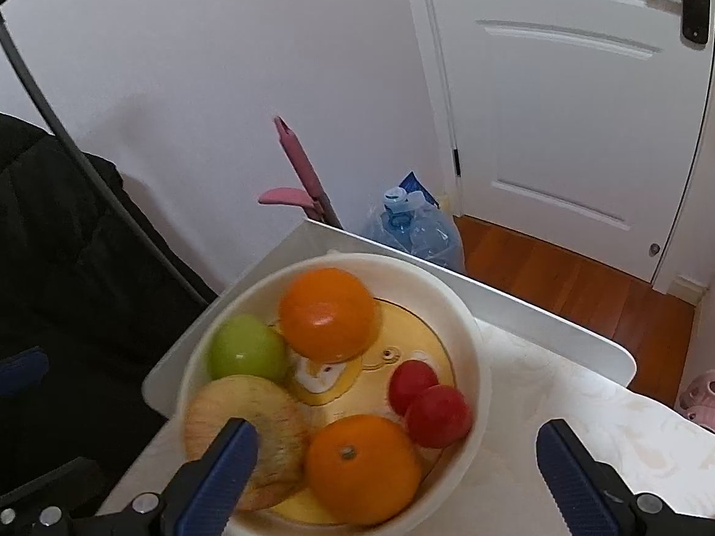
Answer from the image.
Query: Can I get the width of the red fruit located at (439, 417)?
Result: around 3.3cm
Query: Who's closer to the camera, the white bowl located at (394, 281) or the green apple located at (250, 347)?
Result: the green apple
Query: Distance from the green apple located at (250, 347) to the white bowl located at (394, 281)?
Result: around 10.4cm
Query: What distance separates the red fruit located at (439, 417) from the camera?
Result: around 17.6cm
